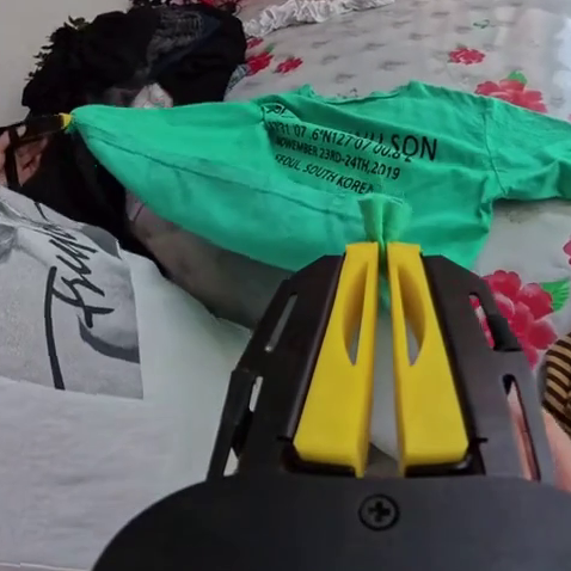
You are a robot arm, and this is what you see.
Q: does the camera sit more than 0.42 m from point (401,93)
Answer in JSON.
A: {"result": true}
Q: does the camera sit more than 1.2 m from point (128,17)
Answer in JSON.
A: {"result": false}
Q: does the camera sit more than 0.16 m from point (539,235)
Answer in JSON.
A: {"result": true}
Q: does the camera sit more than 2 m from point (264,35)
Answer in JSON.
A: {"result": false}
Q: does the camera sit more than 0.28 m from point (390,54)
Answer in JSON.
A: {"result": true}
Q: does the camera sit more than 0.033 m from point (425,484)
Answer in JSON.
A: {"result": true}
